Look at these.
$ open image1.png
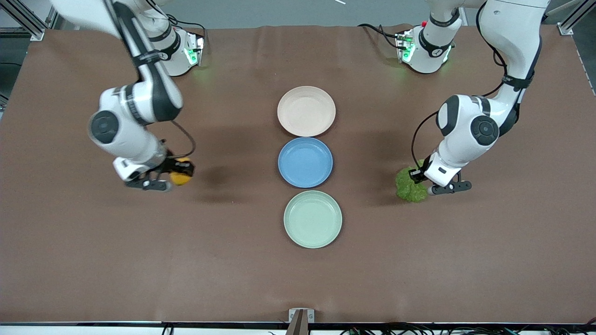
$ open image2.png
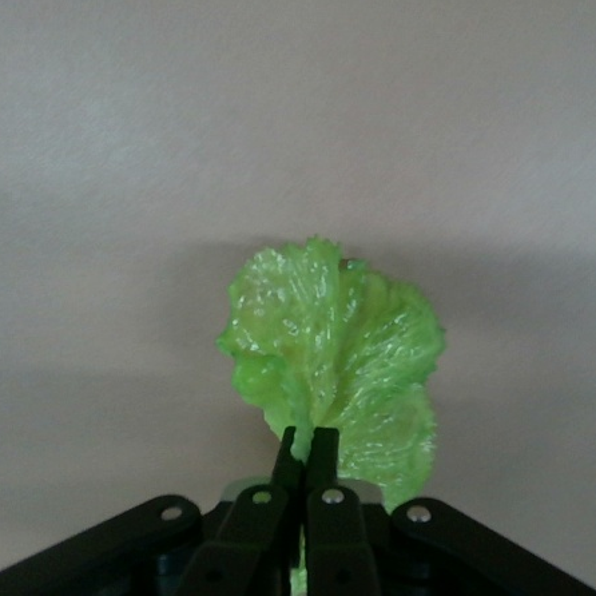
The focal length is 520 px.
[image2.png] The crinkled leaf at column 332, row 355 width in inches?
approximately 3.0 in
